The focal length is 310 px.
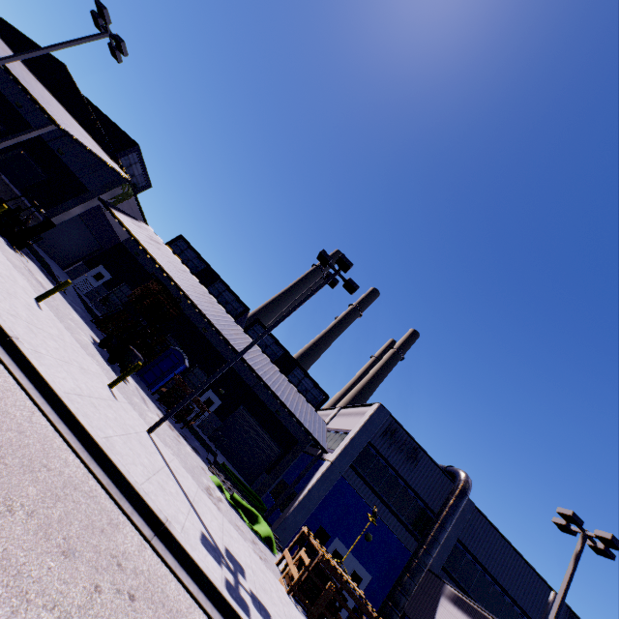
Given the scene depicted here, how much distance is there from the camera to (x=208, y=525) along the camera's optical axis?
848cm

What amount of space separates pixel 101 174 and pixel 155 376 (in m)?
15.6

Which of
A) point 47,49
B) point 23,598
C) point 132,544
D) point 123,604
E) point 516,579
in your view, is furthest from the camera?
point 516,579

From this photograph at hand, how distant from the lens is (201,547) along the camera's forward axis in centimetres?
684

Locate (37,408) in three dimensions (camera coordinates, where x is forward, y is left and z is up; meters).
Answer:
(5.85, 5.15, -1.87)

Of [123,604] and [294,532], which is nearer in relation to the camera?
[123,604]

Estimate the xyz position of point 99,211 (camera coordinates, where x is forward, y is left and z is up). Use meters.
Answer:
(23.39, 15.90, 7.42)

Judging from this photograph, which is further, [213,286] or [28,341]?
[213,286]

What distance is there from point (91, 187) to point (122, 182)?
2.07 meters

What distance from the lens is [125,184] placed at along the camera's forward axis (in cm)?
2292

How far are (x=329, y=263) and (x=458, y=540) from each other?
19418mm

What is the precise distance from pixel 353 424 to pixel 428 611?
401 inches

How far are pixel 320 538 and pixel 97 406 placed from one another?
1538 cm

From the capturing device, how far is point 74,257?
83.7 feet

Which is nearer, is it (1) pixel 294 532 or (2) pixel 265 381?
(1) pixel 294 532

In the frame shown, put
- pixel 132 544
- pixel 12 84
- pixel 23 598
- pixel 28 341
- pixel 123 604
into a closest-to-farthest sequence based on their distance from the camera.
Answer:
pixel 23 598 → pixel 123 604 → pixel 132 544 → pixel 28 341 → pixel 12 84

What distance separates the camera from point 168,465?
31.4 ft

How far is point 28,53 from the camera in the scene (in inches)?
550

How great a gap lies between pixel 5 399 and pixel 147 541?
3.47 m

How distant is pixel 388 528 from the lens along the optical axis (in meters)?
18.7

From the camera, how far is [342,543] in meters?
17.9

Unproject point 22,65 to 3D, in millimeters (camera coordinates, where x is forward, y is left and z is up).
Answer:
(22750, 21079, 17951)

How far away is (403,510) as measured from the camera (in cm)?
1939
